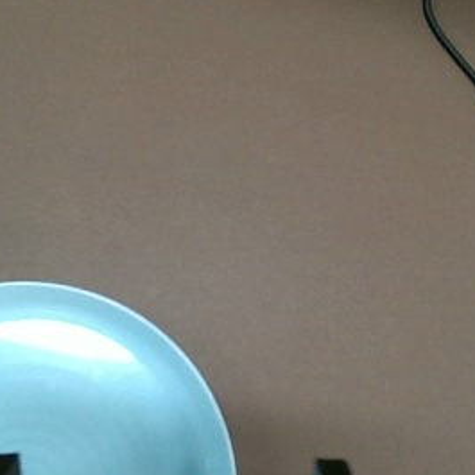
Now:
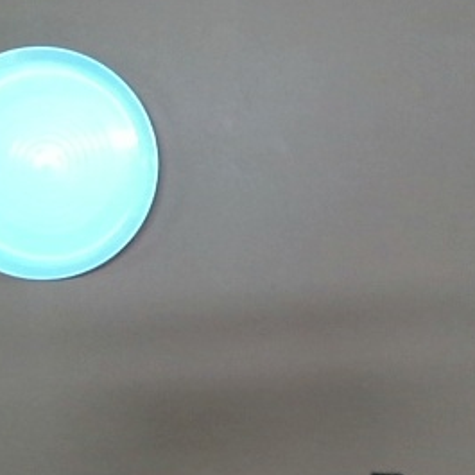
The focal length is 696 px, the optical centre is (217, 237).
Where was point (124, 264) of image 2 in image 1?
out of view
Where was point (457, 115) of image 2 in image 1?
out of view
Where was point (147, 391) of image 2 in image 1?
out of view
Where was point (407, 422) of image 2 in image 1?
out of view
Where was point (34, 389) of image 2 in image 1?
out of view
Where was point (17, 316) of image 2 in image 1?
out of view
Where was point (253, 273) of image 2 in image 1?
out of view
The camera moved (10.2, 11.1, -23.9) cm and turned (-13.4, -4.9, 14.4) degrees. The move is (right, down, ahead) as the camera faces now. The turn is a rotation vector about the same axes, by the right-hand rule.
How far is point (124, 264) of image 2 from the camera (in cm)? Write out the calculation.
In image 1: out of view, so can't triangulate
Depth ≈ 57.8 cm
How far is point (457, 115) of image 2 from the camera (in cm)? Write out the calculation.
In image 1: out of view, so can't triangulate
Depth ≈ 57.4 cm
